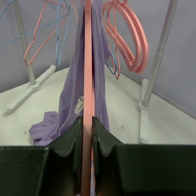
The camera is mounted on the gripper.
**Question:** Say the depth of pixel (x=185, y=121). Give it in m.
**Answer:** 0.649 m.

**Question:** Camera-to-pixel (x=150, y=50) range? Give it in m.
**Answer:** 0.729 m.

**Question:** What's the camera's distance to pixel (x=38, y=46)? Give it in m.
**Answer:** 0.755 m.

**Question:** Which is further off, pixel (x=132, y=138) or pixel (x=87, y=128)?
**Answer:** Pixel (x=132, y=138).

